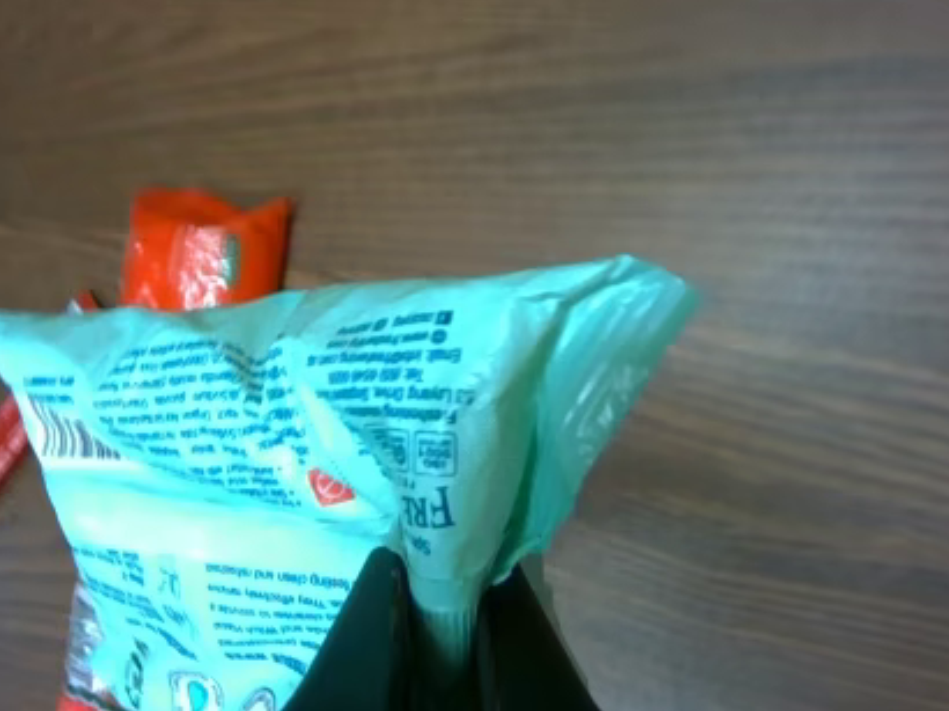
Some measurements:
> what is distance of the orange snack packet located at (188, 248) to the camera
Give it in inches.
13.7 in
